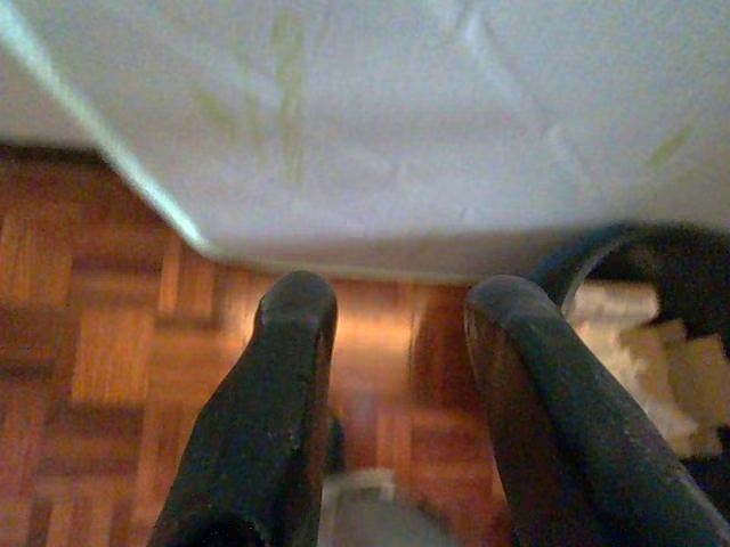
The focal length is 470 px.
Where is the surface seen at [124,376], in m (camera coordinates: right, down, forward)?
(-0.319, 0.133, 0.616)

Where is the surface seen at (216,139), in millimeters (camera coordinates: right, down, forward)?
(-93, -85, 289)

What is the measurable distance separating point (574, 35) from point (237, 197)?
276 millimetres

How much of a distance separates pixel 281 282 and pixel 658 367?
0.609 metres

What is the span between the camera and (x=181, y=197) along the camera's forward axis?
0.394 metres

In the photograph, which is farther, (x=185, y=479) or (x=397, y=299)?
(x=397, y=299)

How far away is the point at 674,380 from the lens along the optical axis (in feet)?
1.819

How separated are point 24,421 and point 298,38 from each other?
2.102 feet

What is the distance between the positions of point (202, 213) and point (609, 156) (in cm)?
33.6

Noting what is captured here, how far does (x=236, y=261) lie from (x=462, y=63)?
48.8cm

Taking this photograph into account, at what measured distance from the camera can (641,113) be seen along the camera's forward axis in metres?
0.242

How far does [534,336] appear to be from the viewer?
75mm

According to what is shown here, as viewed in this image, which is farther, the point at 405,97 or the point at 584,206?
the point at 584,206

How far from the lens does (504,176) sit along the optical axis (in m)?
0.324

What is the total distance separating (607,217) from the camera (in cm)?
39.8

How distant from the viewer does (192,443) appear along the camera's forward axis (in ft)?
0.202

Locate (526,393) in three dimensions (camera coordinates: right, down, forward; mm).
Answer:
(24, 18, 71)

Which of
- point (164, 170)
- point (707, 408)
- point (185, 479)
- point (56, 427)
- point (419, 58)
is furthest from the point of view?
point (56, 427)

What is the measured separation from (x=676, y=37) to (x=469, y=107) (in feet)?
0.302

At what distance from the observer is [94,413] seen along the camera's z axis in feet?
1.988

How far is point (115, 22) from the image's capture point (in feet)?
0.640

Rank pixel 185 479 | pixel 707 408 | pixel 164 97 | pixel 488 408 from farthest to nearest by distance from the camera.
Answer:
pixel 707 408 > pixel 164 97 > pixel 488 408 > pixel 185 479

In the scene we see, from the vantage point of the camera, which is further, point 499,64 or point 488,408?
point 499,64
